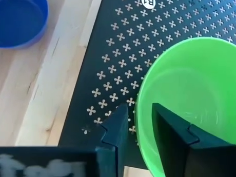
Compute the distance along the gripper's forward axis from the finger tips to the lime green mini bowl at (x=210, y=99).
A: 4 inches B: 1 inch C: 2 inches D: 8 inches
Answer:
C: 2 inches
Is the lime green mini bowl at (x=210, y=99) leftwards compared to the claw?
A: No B: Yes
Answer:
A: No
